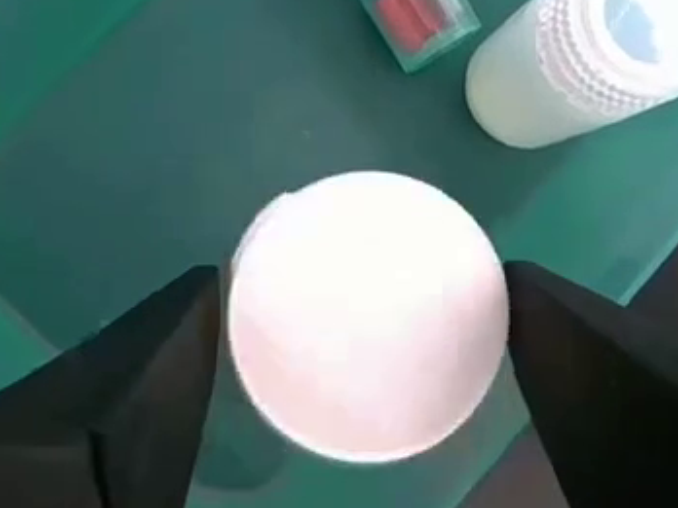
If the gripper must avoid moving toward the bottle at column 614, row 43, should it shift right or left in the camera image?
Answer:
left
If I flick the bottle at column 614, row 43 sideways toward whichever left-or-right border of the image is farthest, does it go right or left?
Answer:
left
Which side of the frame, right or left, holds the teal bin at column 104, row 67?
Answer:
left
